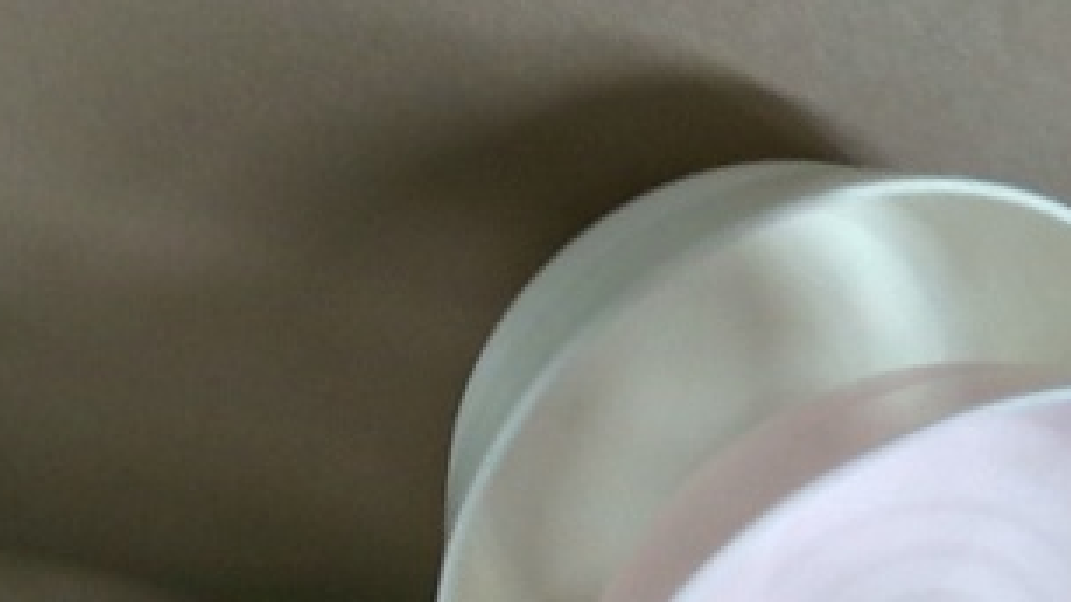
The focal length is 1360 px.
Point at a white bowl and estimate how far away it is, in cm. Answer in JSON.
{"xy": [754, 288], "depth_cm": 20.4}
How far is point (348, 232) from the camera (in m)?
0.186
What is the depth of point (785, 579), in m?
0.183
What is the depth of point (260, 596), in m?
0.205
